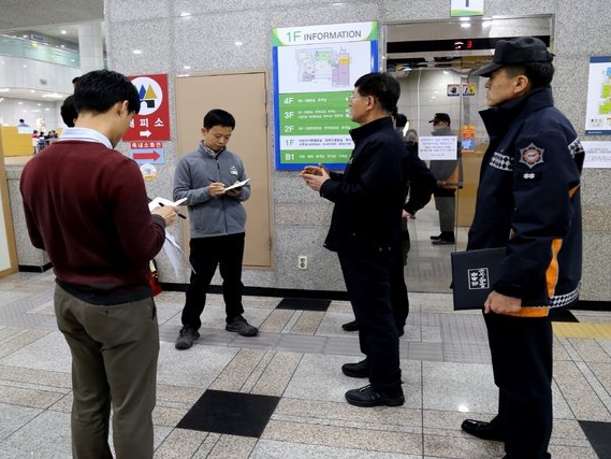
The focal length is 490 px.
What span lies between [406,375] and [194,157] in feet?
6.50

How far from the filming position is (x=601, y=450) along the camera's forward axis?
220 cm

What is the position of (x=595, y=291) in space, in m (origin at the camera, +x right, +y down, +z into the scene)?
(2.36, 0.51, 4.01)

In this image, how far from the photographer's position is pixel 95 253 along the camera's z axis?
1582 millimetres

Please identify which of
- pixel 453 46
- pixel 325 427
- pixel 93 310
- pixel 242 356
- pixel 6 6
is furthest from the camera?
pixel 6 6

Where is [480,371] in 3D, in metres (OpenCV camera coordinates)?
(1.06, 0.86, 2.99)

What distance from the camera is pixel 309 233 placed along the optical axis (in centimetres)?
438

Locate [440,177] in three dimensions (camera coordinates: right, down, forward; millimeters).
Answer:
(1196, -456, 4345)

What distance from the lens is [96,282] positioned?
1.59m

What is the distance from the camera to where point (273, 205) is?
4414mm

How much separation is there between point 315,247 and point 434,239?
1119 millimetres

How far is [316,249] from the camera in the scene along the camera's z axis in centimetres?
439

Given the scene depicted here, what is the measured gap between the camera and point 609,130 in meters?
3.82

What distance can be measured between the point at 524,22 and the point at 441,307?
7.79ft

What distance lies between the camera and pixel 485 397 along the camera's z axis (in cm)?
268

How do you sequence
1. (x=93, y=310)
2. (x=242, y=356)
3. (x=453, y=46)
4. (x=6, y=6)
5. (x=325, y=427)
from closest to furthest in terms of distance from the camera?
(x=93, y=310) → (x=325, y=427) → (x=242, y=356) → (x=453, y=46) → (x=6, y=6)

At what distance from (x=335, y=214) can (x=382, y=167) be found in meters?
0.39

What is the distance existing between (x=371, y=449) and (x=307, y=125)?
276cm

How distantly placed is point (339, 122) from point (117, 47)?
218cm

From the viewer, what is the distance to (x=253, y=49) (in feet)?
13.9

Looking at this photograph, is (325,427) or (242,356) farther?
(242,356)

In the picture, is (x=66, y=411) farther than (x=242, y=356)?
No
